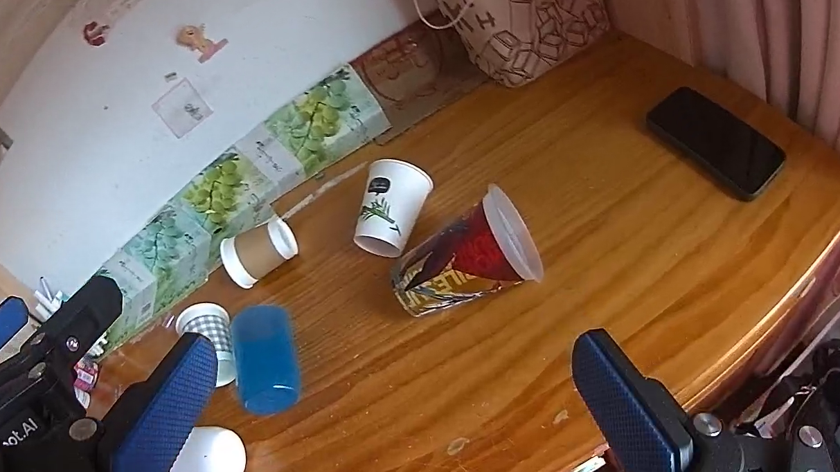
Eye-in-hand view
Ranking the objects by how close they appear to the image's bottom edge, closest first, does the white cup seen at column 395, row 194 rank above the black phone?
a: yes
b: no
a: yes
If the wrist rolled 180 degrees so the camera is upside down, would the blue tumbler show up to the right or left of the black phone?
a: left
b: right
b: right
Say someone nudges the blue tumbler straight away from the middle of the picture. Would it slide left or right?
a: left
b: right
a: left
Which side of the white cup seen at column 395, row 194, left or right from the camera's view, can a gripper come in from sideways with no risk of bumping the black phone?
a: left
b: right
a: left
